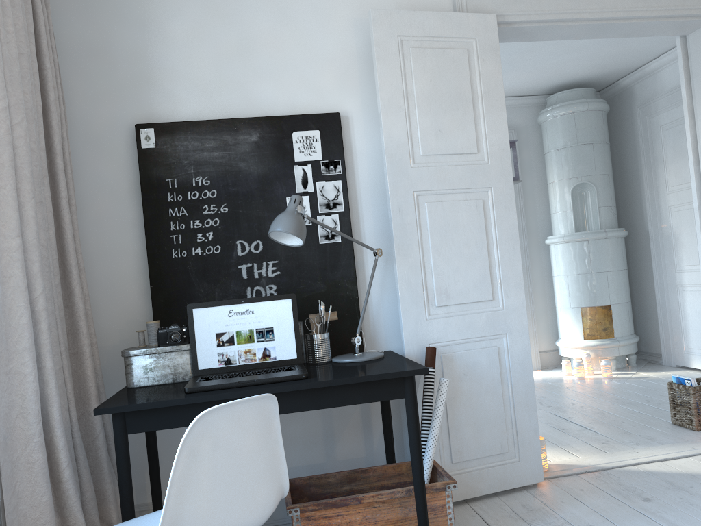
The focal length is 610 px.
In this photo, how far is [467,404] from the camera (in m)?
2.88

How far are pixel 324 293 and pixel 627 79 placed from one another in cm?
458

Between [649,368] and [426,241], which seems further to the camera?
[649,368]

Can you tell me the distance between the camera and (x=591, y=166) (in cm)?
581

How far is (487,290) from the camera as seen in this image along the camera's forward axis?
2.94 meters

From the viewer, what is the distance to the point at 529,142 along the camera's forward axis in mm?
6330

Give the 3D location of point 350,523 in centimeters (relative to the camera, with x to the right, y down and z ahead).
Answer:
(0, 95, 232)

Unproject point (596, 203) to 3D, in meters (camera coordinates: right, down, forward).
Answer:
(2.35, -0.67, 5.80)

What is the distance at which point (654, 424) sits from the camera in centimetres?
386

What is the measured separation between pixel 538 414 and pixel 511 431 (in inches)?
63.1

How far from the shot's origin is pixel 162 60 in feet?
9.34

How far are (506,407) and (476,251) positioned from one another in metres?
0.77

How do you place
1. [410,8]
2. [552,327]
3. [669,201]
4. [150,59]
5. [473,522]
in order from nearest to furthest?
[473,522]
[150,59]
[410,8]
[669,201]
[552,327]

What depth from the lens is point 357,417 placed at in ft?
9.64

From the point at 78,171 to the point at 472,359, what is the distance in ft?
6.67

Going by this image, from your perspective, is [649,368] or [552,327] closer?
[649,368]

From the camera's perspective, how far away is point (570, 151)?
5.85 m

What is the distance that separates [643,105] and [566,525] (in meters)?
4.56

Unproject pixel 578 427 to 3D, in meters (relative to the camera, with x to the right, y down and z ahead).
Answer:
(1.49, 1.00, 3.97)

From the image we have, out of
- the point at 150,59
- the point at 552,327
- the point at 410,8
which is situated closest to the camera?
the point at 150,59

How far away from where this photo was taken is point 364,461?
294cm

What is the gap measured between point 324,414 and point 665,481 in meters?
1.66

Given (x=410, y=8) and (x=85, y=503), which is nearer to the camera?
(x=85, y=503)
